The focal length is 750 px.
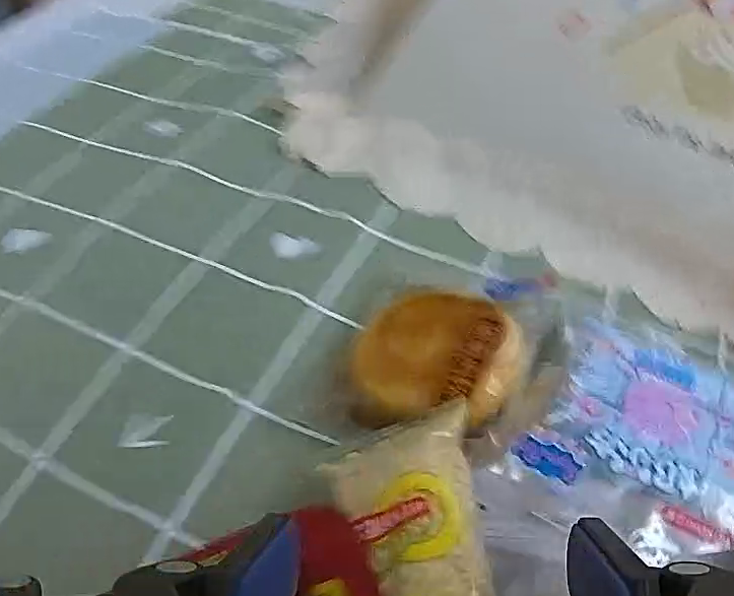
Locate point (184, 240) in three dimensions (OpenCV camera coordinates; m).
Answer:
(-0.071, -0.023, 0.290)

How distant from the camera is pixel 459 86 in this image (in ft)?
1.078

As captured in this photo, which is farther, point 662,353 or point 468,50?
point 468,50

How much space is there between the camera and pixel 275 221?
30.3cm

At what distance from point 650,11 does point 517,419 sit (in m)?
0.193

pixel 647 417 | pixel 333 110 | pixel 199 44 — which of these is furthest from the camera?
pixel 199 44

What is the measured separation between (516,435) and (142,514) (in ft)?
0.353

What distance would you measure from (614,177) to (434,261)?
84 millimetres

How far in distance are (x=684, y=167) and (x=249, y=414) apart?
195 mm

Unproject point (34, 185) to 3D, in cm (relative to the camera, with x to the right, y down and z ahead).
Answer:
(-14.8, -5.1, 31.1)

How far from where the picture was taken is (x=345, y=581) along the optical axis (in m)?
0.155

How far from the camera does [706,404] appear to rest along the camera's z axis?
208 mm

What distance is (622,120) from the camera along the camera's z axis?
0.973 ft

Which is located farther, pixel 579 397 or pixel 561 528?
pixel 579 397

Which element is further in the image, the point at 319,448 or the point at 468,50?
the point at 468,50

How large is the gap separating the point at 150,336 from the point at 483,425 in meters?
0.118

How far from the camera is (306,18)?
1.529ft

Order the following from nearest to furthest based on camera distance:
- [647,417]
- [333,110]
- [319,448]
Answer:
[647,417], [319,448], [333,110]

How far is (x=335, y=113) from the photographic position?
35.5 centimetres

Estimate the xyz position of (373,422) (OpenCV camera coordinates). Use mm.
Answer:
(2, 38, 230)

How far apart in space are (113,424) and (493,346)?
0.119 m

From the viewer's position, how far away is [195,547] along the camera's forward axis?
0.198m

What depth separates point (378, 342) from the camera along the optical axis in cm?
23.6
